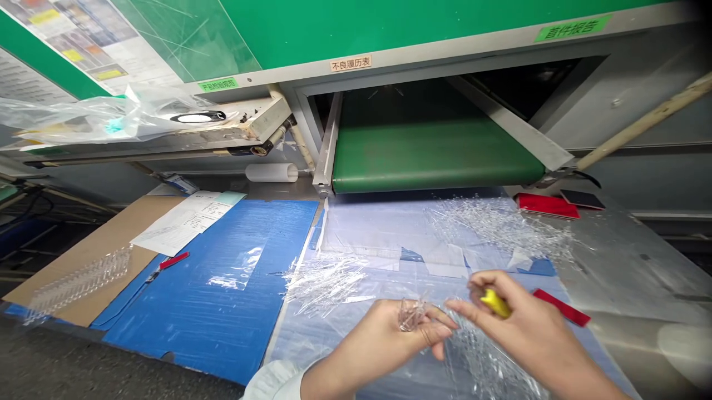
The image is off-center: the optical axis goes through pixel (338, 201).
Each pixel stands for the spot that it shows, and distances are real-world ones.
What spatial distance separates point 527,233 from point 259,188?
751mm

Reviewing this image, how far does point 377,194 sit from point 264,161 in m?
0.466

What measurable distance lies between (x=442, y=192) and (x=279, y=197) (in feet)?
1.720

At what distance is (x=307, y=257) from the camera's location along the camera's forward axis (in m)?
0.422

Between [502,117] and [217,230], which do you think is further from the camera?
[217,230]

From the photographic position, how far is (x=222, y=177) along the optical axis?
0.732 meters

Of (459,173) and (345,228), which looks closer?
(459,173)

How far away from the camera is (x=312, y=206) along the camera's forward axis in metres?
0.545

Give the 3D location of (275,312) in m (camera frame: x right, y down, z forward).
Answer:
(-0.128, 0.298, 0.356)

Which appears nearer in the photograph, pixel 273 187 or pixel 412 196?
pixel 412 196

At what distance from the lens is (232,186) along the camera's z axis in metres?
0.700

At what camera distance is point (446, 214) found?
44.4 centimetres

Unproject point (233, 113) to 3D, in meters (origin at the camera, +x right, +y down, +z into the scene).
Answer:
(-0.244, -0.274, 0.408)

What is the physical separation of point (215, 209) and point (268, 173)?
0.249 m

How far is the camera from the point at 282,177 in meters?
0.613

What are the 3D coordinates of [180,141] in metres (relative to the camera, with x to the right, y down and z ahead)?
(-0.304, -0.154, 0.337)

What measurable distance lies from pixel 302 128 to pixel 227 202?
432mm

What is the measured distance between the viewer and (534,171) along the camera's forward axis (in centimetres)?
35.5

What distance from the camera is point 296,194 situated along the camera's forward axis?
0.636 m

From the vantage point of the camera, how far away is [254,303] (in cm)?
37.7

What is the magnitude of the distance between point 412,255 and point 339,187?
0.259 meters

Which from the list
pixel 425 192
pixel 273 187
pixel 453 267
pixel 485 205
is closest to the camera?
pixel 453 267

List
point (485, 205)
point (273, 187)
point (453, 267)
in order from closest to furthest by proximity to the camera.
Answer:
point (453, 267), point (485, 205), point (273, 187)
